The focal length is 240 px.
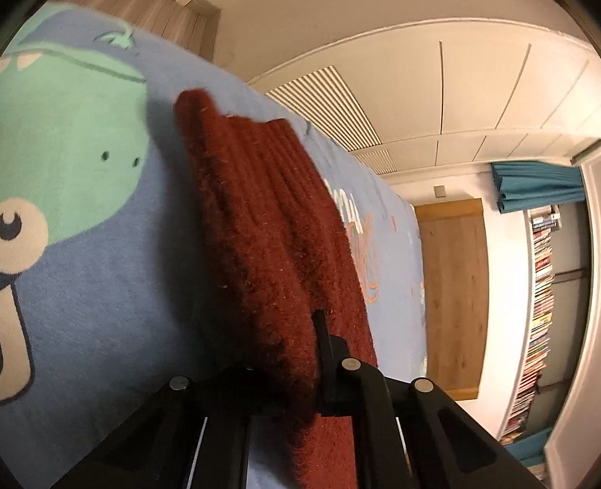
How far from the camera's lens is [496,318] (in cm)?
130.3

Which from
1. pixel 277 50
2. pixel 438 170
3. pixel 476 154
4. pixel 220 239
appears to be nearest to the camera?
pixel 220 239

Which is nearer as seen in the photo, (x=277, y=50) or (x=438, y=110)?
(x=277, y=50)

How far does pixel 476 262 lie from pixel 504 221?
0.387 meters

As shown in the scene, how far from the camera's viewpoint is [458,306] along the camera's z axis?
1.416 metres

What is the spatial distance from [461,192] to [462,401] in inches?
65.96

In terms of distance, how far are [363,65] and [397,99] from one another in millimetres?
235

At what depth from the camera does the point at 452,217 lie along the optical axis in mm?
1434

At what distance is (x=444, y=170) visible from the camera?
4.918ft

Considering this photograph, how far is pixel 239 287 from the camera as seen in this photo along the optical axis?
0.090 m

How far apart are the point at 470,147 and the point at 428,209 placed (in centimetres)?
54.8

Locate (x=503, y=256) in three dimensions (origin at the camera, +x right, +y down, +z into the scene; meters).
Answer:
(1.444, 0.061, 1.293)

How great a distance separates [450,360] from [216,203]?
196.7 cm

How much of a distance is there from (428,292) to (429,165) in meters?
0.875

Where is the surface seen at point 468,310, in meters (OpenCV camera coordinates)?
(1.190, 0.447, 1.380)

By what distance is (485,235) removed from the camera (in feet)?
4.343

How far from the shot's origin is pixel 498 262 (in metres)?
1.311

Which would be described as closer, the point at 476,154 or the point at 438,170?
the point at 476,154

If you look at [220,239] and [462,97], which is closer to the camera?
[220,239]

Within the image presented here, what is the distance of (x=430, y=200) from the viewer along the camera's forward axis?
1.550 metres

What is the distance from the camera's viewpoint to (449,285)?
1.449m

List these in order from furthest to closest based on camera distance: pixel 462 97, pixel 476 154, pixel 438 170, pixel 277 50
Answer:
pixel 438 170 > pixel 476 154 > pixel 462 97 > pixel 277 50

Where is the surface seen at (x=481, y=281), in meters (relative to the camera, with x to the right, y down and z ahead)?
(1.258, 0.240, 1.339)
